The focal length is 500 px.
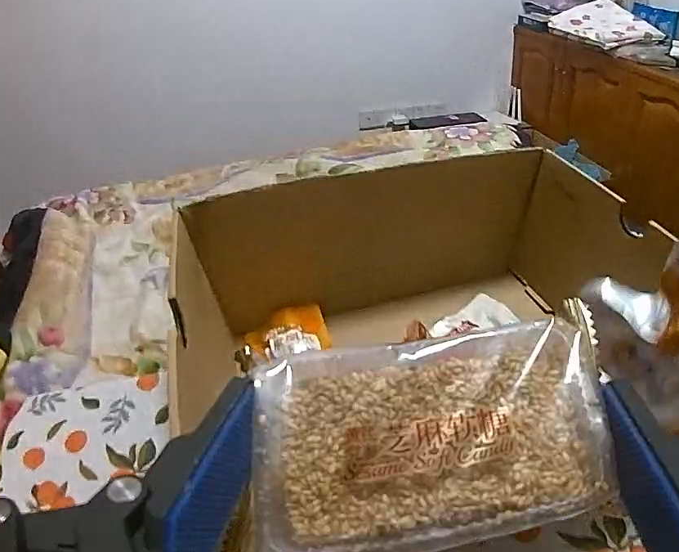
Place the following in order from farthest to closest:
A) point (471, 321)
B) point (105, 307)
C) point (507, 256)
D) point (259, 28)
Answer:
point (259, 28) → point (105, 307) → point (507, 256) → point (471, 321)

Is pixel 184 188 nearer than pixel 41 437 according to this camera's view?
No

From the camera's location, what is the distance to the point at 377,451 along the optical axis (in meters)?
0.107

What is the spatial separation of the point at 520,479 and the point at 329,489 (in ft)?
0.137

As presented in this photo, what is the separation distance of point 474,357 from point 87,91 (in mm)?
2104

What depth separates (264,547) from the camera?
9.8 cm

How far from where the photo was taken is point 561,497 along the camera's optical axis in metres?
0.095

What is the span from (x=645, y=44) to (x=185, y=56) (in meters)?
1.784

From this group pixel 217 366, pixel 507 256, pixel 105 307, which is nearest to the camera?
pixel 217 366

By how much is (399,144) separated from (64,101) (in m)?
1.400

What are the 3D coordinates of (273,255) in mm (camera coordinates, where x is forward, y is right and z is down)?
(386, -51, -15)

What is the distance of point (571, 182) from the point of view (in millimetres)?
365

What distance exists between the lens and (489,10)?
1984 millimetres

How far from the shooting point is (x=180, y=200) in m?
1.234

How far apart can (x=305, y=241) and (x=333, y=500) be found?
11.69 inches

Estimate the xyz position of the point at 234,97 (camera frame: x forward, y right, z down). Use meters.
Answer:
(1.965, -0.458, -0.724)

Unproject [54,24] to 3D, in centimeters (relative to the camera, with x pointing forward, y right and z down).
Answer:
(156.3, -117.5, -93.7)

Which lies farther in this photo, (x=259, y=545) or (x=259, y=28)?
(x=259, y=28)

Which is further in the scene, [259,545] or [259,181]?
[259,181]

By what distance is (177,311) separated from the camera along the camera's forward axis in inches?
10.52

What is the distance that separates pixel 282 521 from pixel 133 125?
6.905ft

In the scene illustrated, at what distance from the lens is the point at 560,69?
1.823 m

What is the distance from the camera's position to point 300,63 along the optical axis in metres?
1.955
